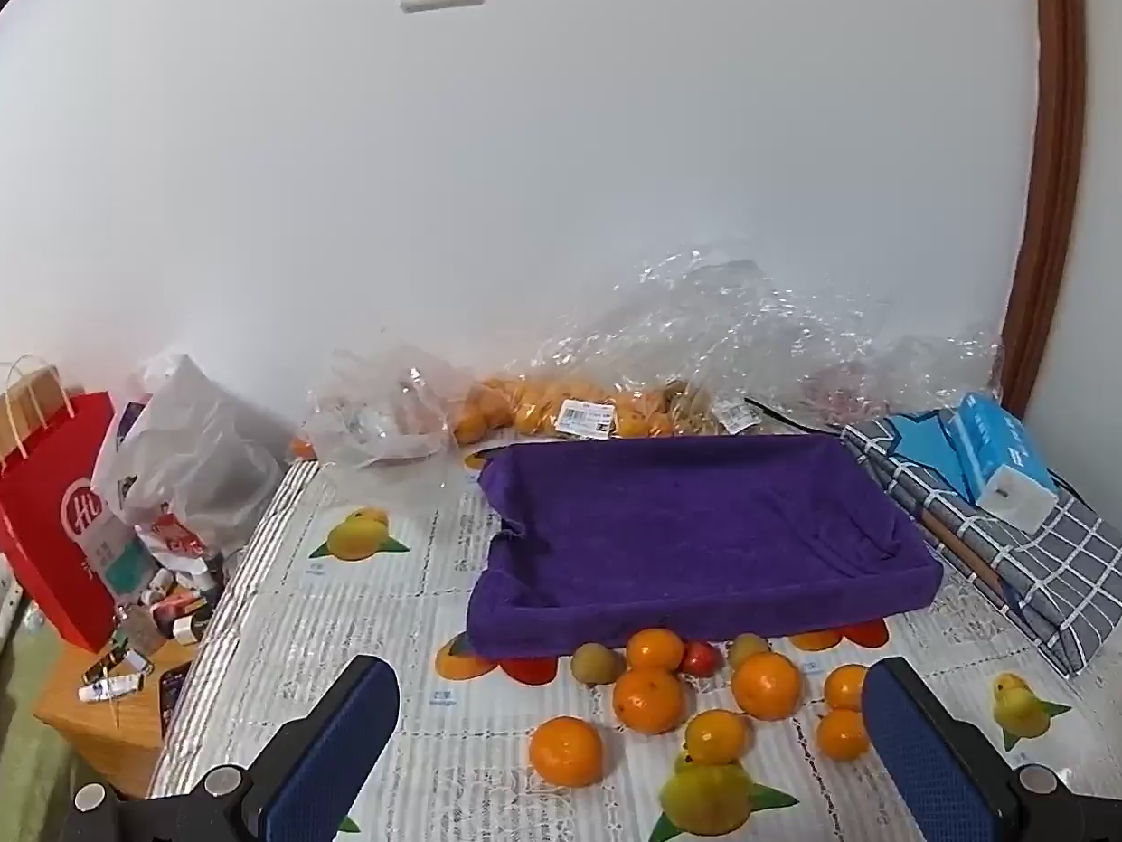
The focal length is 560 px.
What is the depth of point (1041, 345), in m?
0.644
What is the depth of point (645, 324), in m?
0.612
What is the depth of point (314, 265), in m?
0.528
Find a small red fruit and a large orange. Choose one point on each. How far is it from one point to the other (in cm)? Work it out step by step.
Small red fruit: at (698, 659), depth ≈ 34.4 cm
Large orange: at (648, 701), depth ≈ 30.3 cm
Difference in the image plane ≈ 3.5 cm
Depth difference = 34.4 − 30.3 = 4.1 cm
Straight-line distance = √(difference in the image plane² + depth difference²) = √(3.5² + 4.1²) = 5.4 cm
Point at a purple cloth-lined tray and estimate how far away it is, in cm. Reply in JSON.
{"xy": [703, 537], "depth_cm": 46.0}
